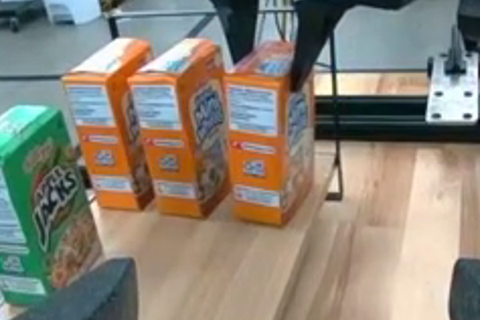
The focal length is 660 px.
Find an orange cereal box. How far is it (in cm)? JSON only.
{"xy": [175, 84], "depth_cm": 47.1}
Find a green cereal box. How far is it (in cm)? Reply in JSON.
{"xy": [17, 177], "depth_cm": 40.8}
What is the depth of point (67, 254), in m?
0.461
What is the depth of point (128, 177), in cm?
53.3
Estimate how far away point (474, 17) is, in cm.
59.3
